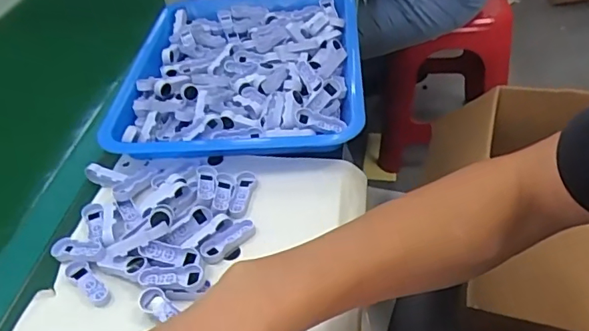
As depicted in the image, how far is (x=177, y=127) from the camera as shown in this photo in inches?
21.07

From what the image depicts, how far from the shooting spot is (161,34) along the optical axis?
2.172 feet

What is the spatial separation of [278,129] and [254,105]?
0.208 feet

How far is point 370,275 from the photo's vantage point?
306 millimetres

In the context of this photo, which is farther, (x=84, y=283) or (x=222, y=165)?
(x=222, y=165)

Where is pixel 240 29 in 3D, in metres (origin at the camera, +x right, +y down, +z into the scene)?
(-0.073, -0.182, 0.689)

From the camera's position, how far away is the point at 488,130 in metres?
1.12

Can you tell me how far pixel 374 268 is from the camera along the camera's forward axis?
0.31 m

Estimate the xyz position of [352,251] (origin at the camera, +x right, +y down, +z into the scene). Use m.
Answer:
(0.035, 0.052, 0.312)

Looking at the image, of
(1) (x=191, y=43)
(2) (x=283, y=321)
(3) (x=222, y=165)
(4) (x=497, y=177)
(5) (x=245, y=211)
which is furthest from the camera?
(1) (x=191, y=43)

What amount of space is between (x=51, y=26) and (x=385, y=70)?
0.77 m

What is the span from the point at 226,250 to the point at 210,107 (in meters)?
0.18

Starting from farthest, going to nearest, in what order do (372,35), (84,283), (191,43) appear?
(372,35)
(191,43)
(84,283)

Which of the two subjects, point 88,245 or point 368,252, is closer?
point 368,252

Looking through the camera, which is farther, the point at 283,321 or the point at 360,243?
the point at 360,243

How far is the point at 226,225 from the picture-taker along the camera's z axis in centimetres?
43.2

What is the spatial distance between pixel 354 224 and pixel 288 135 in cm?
16.3

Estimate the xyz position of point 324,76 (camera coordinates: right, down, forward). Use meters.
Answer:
(0.032, -0.095, 0.545)

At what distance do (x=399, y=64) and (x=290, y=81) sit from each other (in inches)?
32.44

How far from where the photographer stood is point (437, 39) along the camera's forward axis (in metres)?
1.21

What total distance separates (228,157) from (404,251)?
240 mm

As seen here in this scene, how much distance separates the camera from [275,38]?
61.9cm

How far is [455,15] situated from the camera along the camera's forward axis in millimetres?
1160
